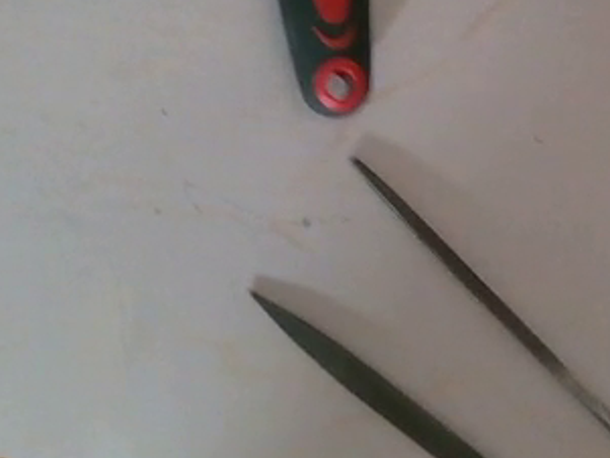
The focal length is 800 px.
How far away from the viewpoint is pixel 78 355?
0.590 feet

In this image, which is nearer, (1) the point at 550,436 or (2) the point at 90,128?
(2) the point at 90,128

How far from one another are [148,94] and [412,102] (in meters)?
0.058

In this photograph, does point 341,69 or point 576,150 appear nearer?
point 341,69

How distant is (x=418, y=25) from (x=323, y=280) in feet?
0.204

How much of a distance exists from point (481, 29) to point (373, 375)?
0.085 metres

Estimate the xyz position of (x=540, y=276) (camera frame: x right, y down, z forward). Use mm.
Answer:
(58, 12, 190)

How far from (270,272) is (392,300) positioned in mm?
29

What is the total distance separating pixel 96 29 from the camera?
0.171m

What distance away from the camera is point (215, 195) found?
0.178 metres

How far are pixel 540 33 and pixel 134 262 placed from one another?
4.18 inches

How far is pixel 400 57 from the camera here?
17.9cm

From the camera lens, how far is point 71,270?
0.177m

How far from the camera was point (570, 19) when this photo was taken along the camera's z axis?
18.2cm

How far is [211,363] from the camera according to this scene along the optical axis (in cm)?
18.4

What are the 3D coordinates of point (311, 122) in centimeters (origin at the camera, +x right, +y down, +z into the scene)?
(0.2, -2.4, 17.9)

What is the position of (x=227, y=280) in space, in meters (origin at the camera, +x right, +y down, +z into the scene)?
(-0.017, 0.011, 0.181)

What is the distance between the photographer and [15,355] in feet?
0.585

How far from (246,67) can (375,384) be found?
0.257 ft

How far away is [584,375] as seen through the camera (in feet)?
0.641
